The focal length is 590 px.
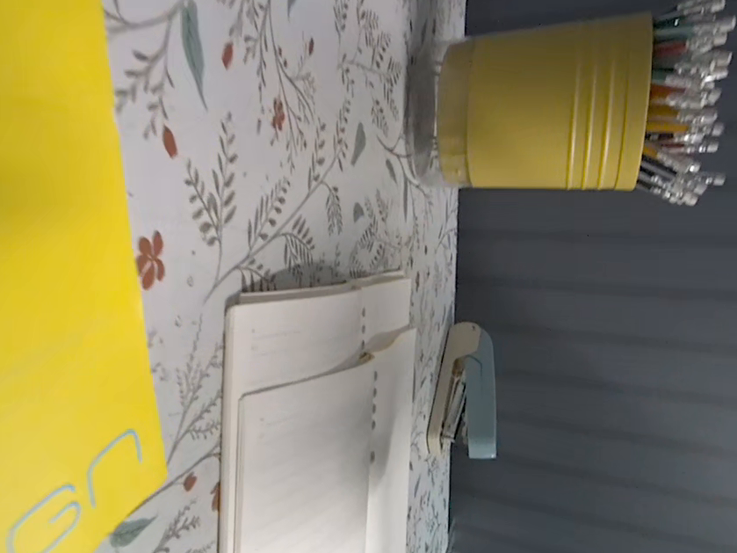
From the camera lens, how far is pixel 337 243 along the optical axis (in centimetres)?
35.0

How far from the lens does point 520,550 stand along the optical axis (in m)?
0.877

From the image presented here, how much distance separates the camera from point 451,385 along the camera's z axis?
694 millimetres

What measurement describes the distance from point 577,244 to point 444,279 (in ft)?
0.626

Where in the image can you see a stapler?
(466, 386)

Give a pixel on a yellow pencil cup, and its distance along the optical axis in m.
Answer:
(545, 110), 0.450 m

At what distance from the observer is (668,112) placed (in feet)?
1.448

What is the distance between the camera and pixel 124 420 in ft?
0.489

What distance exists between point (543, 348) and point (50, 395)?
0.756 metres

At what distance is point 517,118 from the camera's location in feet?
1.498

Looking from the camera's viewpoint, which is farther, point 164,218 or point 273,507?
point 273,507

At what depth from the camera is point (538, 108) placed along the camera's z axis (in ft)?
1.482

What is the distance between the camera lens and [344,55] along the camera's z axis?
13.34 inches

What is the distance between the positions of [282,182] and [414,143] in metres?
0.244

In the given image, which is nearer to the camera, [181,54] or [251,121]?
[181,54]

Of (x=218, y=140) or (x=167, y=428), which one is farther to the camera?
(x=218, y=140)

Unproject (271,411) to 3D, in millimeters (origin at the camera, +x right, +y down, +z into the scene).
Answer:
(-43, 54, 249)

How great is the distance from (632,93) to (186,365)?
354 mm

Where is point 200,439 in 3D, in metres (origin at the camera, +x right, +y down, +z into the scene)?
(-0.063, 0.057, 0.212)
